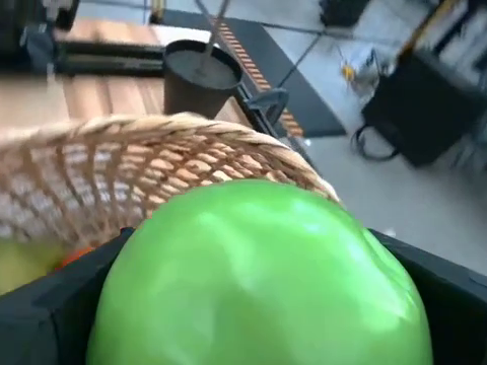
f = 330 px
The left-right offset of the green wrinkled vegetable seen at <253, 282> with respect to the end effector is 0.5 cm left.
